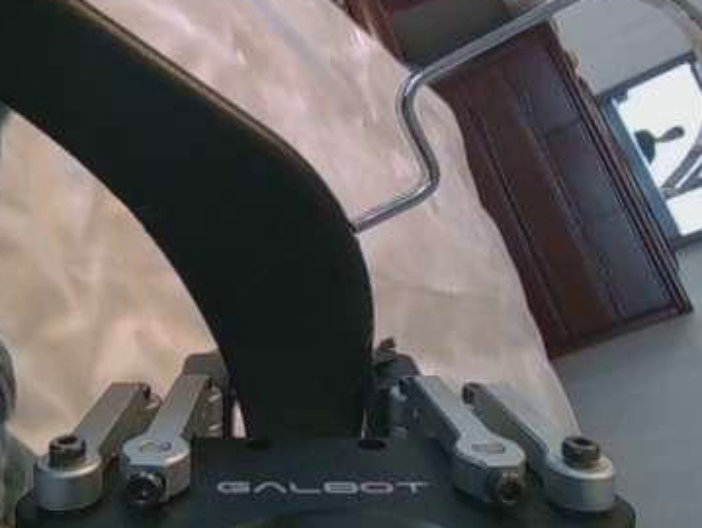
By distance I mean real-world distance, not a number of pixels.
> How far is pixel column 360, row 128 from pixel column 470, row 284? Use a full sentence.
The distance separating pixel column 360, row 128 and pixel column 470, row 284 is roughly 27.6 cm.
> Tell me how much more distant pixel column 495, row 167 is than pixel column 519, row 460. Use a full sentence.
Along the optical axis, pixel column 495, row 167 lies beyond pixel column 519, row 460 by 283.9 cm.
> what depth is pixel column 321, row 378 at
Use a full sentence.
The distance between the lens and pixel column 321, row 378 is 17.9 cm.
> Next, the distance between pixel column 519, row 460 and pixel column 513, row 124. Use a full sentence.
From pixel column 519, row 460 to pixel column 513, row 124 it is 293.6 cm.
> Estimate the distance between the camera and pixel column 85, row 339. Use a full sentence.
The distance from the camera to pixel column 85, row 339 comes out to 37.2 cm.
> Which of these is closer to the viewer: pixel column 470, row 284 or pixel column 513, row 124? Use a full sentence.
Of pixel column 470, row 284 and pixel column 513, row 124, the shallower in depth is pixel column 470, row 284.
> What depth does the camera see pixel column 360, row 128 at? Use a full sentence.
In this image, the depth of pixel column 360, row 128 is roughly 95.5 cm.
